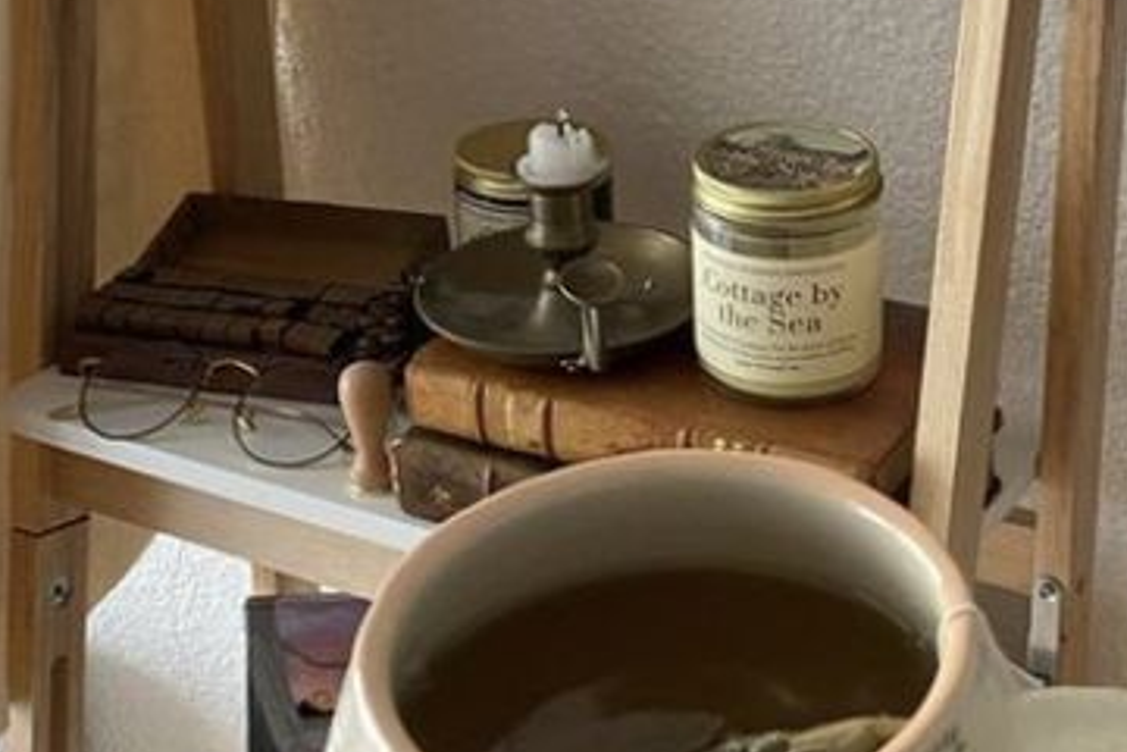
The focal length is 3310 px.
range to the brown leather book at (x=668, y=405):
1.2 metres
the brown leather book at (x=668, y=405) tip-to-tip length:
0.2 metres
